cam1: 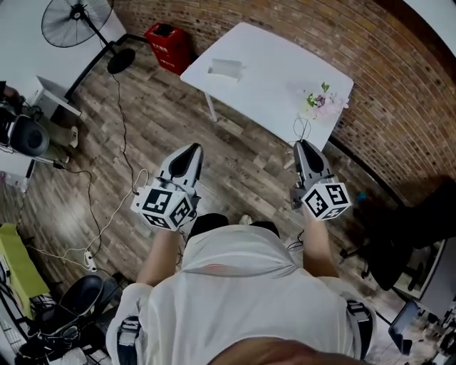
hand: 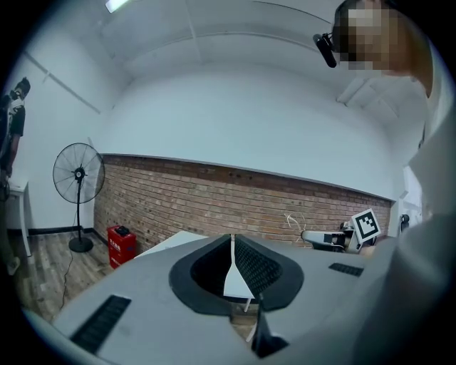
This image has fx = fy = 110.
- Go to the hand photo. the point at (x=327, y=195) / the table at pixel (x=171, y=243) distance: 61.7 inches.
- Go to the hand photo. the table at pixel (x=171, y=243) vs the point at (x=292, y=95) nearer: The table at pixel (x=171, y=243).
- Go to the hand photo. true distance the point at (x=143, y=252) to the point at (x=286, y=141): 78.6 inches.
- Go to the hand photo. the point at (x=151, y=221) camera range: 39.5 inches.
